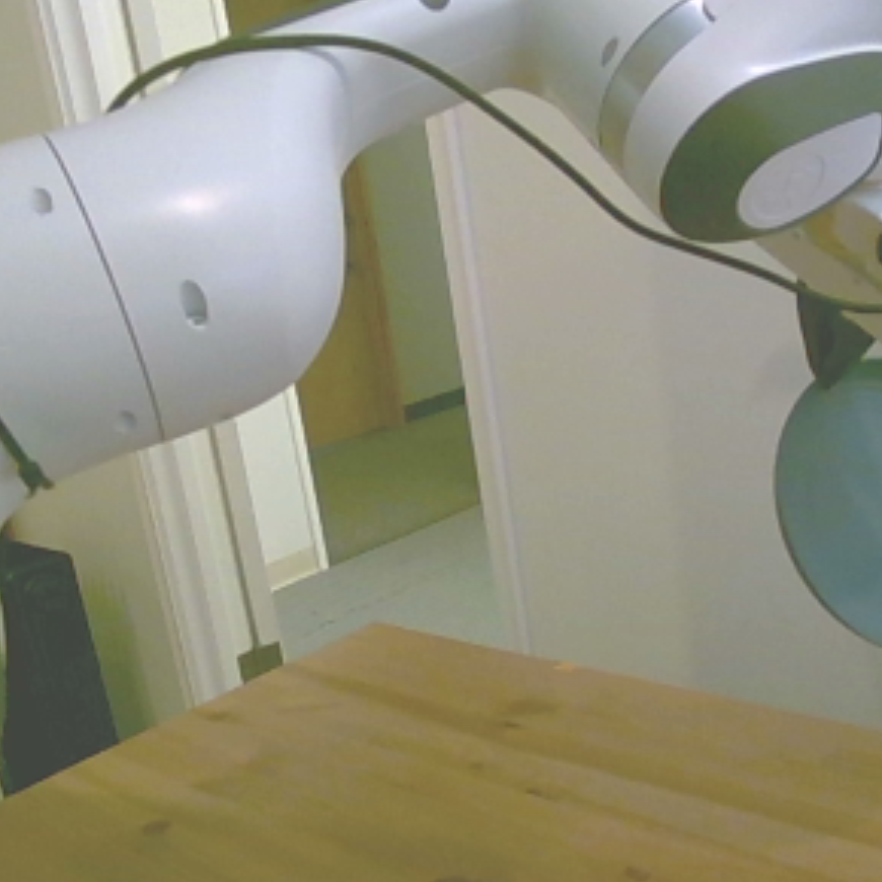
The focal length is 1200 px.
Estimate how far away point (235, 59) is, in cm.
43.3
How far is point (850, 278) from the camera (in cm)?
63.4
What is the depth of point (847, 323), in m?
0.679
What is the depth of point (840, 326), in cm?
68.6
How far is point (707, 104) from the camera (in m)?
0.456
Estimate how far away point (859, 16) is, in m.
0.459
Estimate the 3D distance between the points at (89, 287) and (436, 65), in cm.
20.4
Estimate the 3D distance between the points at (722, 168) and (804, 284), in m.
0.239
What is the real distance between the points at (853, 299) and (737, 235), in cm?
17.0
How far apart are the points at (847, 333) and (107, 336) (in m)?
0.443
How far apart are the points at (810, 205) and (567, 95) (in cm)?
11.5
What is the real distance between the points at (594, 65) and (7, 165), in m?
0.235
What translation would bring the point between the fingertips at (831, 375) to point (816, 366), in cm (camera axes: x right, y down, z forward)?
-1.3, -0.4, -1.6
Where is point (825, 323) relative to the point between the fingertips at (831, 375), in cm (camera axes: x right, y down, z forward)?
-1.7, -2.5, -5.7
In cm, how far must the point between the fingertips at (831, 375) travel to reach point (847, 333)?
7.2
